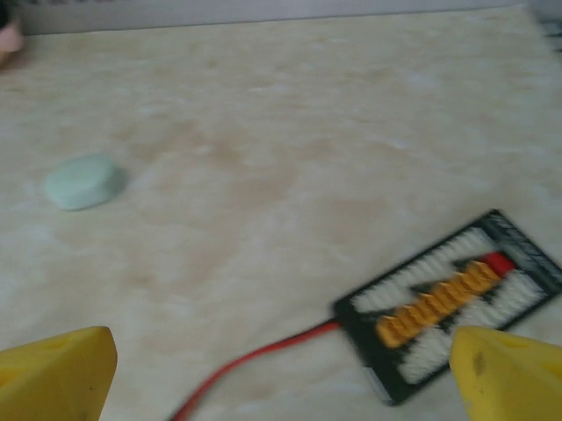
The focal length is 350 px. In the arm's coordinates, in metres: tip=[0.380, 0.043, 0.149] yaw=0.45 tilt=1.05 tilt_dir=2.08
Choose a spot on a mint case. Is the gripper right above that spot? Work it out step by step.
Mint case: at (83, 181)
Where the gripper would land: (303, 399)
Offset right in the picture ≈ -0.171 m
Offset up in the picture ≈ 0.155 m
Picture right, in the arm's axes = (cos(yaw), sin(yaw)) = (cos(0.45), sin(0.45)) = (0.900, 0.435)
Picture up, in the arm's axes = (-sin(yaw), cos(yaw)) = (-0.435, 0.900)
Move = offset right × picture right + offset up × picture up = -0.171 × (0.900, 0.435) + 0.155 × (-0.435, 0.900) = (-0.221, 0.065) m
Goal = tip + move = (0.380, 0.043) + (-0.221, 0.065) = (0.159, 0.108) m
Length of the move = √((-0.221)² + 0.065²) = 0.230 m
Lined up (within 0.02 m)? 0.230 ≥ 0.02, so no
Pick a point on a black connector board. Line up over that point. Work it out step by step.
Black connector board: at (448, 303)
Where the gripper would land: (303, 399)
Offset right in the picture ≈ 0.091 m
Offset up in the picture ≈ 0.049 m
Picture right, in the arm's axes = (cos(yaw), sin(yaw)) = (cos(0.45), sin(0.45)) = (0.900, 0.435)
Picture up, in the arm's axes = (-sin(yaw), cos(yaw)) = (-0.435, 0.900)
Move = offset right × picture right + offset up × picture up = 0.091 × (0.900, 0.435) + 0.049 × (-0.435, 0.900) = (0.061, 0.084) m
Goal = tip + move = (0.380, 0.043) + (0.061, 0.084) = (0.441, 0.127) m
Length of the move = √(0.061² + 0.084²) = 0.104 m
Already lined up (within 0.02 m)? 0.104 ≥ 0.02, so no
